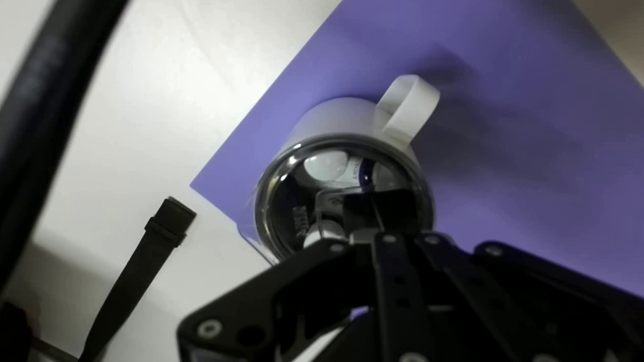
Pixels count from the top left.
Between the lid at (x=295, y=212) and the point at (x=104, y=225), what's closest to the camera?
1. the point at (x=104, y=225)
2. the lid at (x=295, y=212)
2. the lid at (x=295, y=212)
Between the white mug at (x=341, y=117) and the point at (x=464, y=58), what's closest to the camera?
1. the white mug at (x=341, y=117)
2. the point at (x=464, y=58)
1. the white mug at (x=341, y=117)
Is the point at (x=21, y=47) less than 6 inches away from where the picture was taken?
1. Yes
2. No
2. No
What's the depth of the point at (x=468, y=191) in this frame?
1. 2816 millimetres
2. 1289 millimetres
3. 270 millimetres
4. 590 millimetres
3. 270 millimetres
